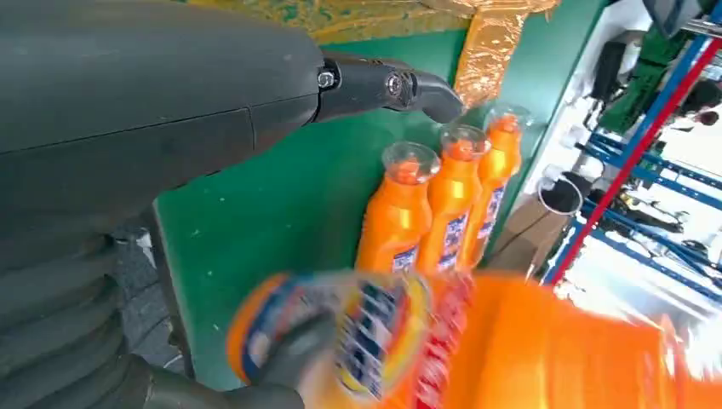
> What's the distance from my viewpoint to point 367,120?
It's about 14.0 in away.
